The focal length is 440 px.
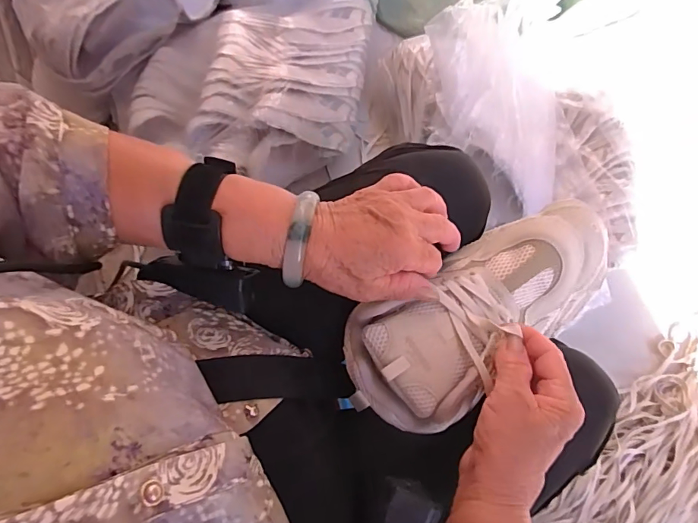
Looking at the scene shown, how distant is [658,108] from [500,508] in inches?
38.32

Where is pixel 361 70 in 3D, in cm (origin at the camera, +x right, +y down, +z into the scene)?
(2.6, -34.1, 83.1)

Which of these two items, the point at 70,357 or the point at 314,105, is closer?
the point at 70,357

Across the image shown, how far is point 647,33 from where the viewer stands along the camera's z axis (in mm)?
927

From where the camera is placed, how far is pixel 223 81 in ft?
2.46

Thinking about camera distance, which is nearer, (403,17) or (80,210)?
(80,210)

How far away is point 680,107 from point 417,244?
91.5 centimetres

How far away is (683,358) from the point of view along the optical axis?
744 millimetres

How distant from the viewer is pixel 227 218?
279 mm

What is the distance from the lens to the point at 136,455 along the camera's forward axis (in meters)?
0.19

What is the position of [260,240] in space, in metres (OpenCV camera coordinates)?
(-0.055, -0.012, 0.284)

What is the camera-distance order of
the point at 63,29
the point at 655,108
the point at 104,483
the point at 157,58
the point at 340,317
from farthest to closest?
the point at 655,108
the point at 157,58
the point at 63,29
the point at 340,317
the point at 104,483

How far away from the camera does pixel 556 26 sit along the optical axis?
895 millimetres

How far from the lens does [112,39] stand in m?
0.77

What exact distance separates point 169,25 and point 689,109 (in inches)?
39.31

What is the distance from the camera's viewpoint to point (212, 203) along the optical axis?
27.9cm

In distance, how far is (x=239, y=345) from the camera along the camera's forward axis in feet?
1.05

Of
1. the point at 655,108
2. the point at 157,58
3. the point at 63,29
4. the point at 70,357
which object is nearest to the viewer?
the point at 70,357

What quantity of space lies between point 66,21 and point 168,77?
151 mm

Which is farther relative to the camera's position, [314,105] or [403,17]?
[403,17]

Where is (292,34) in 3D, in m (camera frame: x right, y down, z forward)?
(-0.092, -0.376, 0.778)

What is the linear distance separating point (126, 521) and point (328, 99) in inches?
28.00

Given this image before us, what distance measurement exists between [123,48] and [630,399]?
3.434 feet
